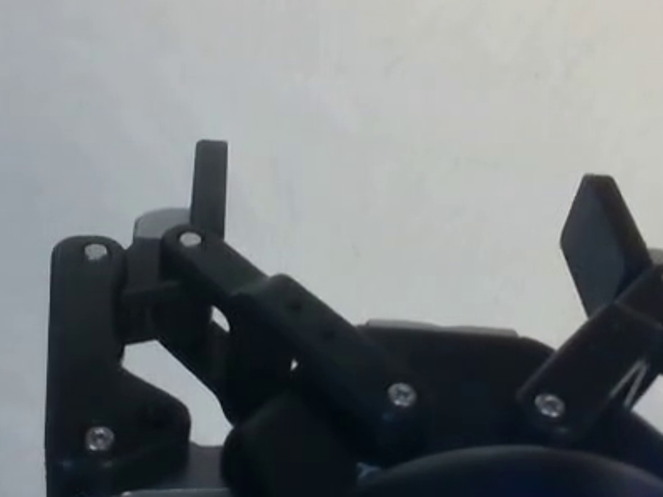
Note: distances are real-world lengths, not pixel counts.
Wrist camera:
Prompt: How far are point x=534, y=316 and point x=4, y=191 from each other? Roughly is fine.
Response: It comes to 14 in.

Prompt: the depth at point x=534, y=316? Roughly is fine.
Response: 28 in or so.

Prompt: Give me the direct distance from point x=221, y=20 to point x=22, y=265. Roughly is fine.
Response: The distance is about 8 in.

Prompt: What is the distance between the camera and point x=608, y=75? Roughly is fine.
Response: I'd say 23 in.

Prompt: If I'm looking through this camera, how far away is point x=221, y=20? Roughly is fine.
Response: It's 22 in away.

